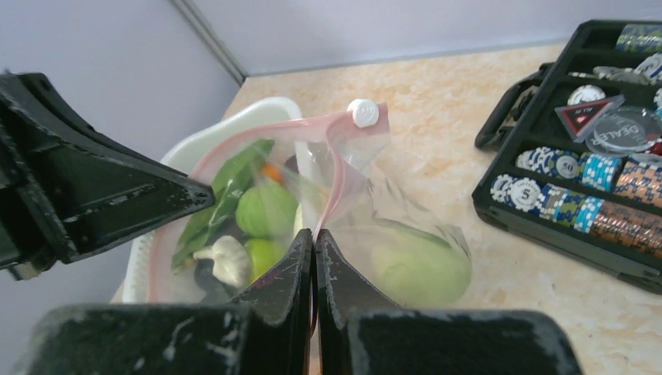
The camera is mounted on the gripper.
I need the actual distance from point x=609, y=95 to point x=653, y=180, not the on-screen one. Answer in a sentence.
The straight-line distance between point x=609, y=95 and point x=653, y=180 is 14.6 cm.
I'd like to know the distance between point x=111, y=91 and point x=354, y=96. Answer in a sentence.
In the real scene, point x=111, y=91 and point x=354, y=96 are separated by 50.1 cm, point to point.
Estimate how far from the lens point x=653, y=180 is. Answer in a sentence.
Point x=653, y=180 has a depth from the camera of 34.7 cm.
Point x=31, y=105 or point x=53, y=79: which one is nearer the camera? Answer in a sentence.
Looking at point x=31, y=105 and point x=53, y=79, what sits nearer the lens is point x=31, y=105.
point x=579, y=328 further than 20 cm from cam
Yes.
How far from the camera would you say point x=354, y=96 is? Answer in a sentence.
The distance between the lens and point x=354, y=96 is 71.6 cm.
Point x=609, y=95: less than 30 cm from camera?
No.
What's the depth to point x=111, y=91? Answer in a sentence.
The distance from the camera to point x=111, y=91 is 72.2 cm.
